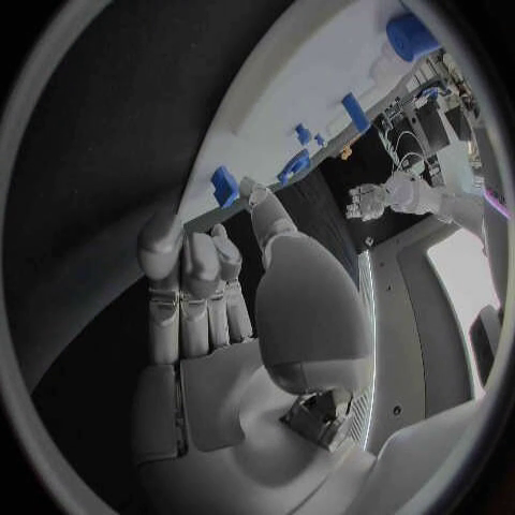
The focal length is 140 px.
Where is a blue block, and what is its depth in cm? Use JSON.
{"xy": [225, 187], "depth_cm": 11.8}
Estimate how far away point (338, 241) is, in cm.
186.7
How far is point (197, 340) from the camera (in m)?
0.086
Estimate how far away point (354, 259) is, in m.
2.251
